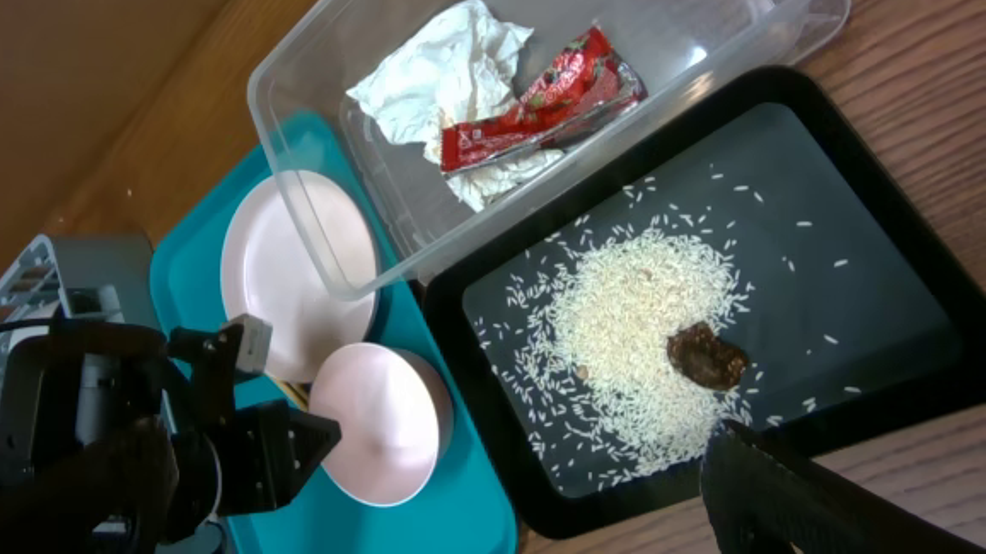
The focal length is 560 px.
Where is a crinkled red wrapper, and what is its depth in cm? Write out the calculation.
Pixel: (589, 82)
Endpoints: (464, 169), (621, 61)
Span in the image = sqrt((621 - 464)^2 + (169 - 61)^2) = 191 px
True span ≈ 11.8 cm
Depth = focal length * true span / span in the image = 560 * 11.8 / 191 = 34.6 cm
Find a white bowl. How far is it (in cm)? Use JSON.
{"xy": [389, 403], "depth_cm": 44.6}
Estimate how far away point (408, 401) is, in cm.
43.8
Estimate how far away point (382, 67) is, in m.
0.43
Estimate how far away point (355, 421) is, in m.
0.45
